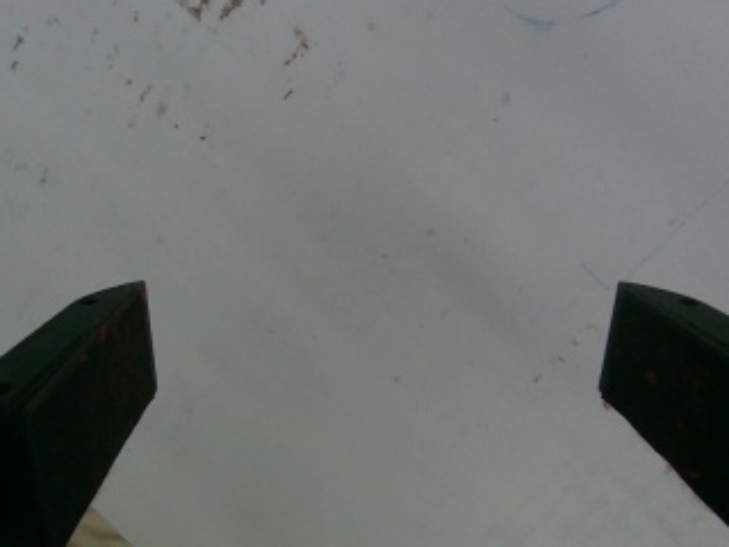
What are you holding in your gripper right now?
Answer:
Nothing, it's empty.
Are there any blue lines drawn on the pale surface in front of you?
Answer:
Yes, there are.
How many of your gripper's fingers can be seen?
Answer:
Two gripper fingers can be seen.
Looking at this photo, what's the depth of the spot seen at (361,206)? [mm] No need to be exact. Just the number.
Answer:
188
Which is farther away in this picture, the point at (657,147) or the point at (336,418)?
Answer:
point at (336,418)
